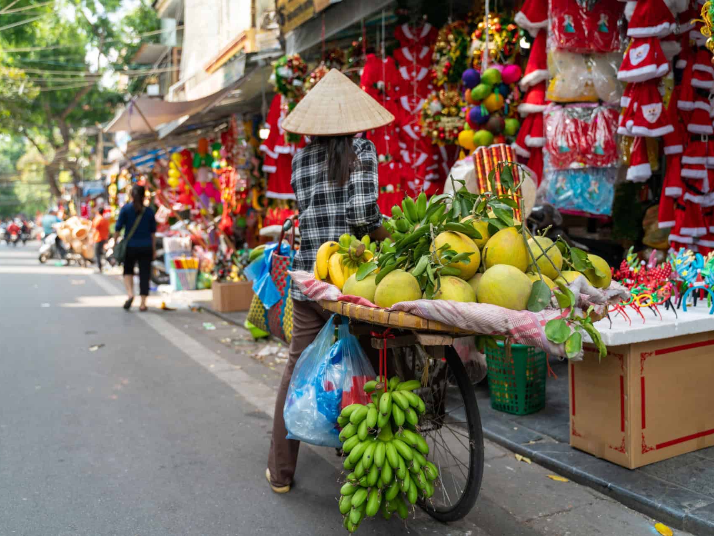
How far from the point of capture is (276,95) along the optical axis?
26.5 ft

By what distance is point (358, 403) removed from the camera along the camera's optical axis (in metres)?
2.64

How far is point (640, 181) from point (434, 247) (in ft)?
9.62

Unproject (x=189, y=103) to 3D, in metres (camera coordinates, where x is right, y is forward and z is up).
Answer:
(-2.61, 9.65, 2.56)

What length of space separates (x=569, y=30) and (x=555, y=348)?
3444 mm

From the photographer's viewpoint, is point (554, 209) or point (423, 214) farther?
point (554, 209)

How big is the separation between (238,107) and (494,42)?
6.51 meters

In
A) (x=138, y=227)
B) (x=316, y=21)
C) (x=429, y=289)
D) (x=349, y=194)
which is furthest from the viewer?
(x=138, y=227)

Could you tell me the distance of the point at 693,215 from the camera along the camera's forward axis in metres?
4.25

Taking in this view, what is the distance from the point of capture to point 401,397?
2.53 m

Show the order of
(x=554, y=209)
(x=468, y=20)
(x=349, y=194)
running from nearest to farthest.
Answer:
(x=349, y=194)
(x=554, y=209)
(x=468, y=20)

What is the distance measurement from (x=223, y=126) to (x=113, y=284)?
462cm

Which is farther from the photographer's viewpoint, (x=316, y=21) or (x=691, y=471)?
(x=316, y=21)

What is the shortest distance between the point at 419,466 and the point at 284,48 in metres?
7.03

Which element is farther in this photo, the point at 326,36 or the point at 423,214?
the point at 326,36

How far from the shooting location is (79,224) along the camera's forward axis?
19904 mm

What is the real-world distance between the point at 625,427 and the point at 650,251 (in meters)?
2.02

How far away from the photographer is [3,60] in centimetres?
2333

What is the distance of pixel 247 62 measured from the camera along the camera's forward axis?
29.0ft

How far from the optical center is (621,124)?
4.39 metres

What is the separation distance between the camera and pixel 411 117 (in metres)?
6.81

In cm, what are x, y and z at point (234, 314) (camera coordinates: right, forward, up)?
(-179, 906, -67)

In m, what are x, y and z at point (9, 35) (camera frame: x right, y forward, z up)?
(-12.66, 22.57, 8.48)
